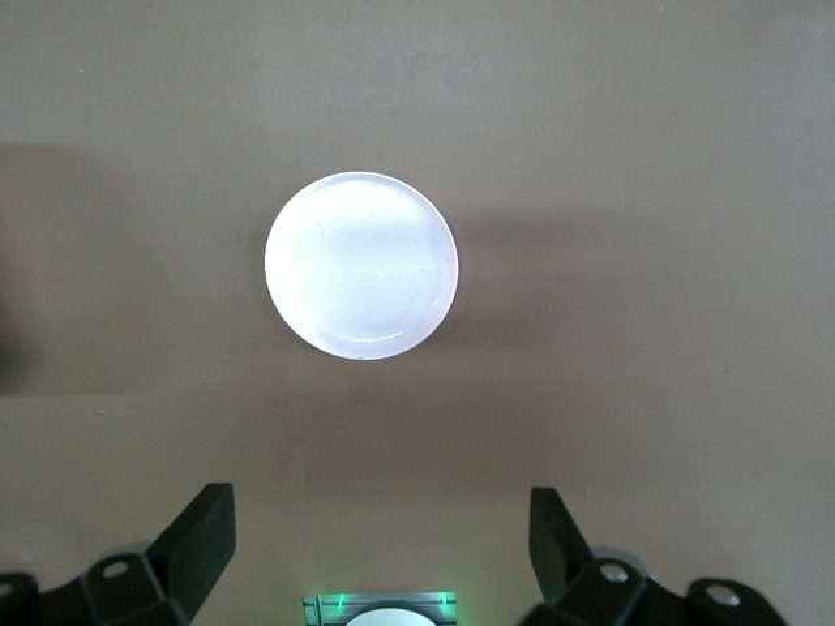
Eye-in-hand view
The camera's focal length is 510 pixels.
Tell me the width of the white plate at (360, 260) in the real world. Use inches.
Close to 7.3in.
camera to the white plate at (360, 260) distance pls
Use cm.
It's about 49.9cm away.
